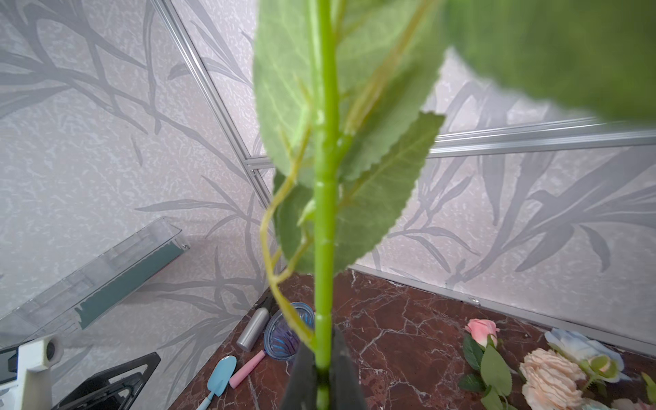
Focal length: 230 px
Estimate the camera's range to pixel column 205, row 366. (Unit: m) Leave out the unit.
0.684
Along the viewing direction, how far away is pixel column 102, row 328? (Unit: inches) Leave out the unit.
22.4
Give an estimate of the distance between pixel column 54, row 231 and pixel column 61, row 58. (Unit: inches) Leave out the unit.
13.6
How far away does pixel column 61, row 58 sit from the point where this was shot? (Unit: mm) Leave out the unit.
488
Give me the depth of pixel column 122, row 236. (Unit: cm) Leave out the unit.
58.5
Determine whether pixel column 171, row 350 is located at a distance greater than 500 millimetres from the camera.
Yes
